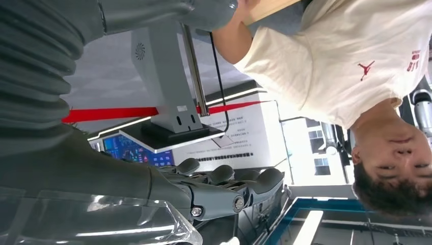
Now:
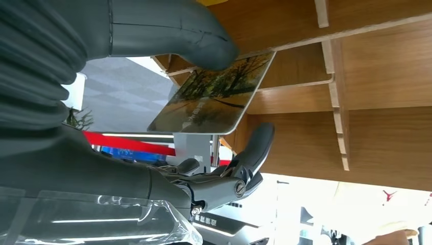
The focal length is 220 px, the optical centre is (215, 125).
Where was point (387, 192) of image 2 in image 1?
[367, 60]
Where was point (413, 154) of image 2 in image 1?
out of view
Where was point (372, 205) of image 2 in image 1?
[356, 79]
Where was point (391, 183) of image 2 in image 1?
out of view
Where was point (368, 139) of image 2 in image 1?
out of view
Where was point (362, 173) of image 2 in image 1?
out of view
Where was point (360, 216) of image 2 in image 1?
[346, 95]
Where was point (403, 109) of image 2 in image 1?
out of view
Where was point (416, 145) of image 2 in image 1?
out of view
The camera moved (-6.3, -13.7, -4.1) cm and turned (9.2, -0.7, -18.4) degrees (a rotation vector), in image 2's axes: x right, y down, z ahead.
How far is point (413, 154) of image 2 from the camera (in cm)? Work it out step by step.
Match in image 1: out of view, so can't triangulate
Estimated depth ~ 16.1 cm
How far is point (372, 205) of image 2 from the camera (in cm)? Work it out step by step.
Match in image 1: (356, 79)
Lens distortion: small
With the camera's turn undone = (356, 79) rotated by (-9.2, 0.7, 18.4) degrees = (361, 161)
Disparity in y = 161 - 205 = -44 px
Pixels from centre = 161 - 125 = 36 px
Depth = (focal length * move down - pixels from centre * move ahead) / disparity = (220 * (-13.7) - 36 * (-4.1)) / (-44) = (-3014 - (-147.6)) / (-44) = -2866.4 / (-44) = 65.1 cm
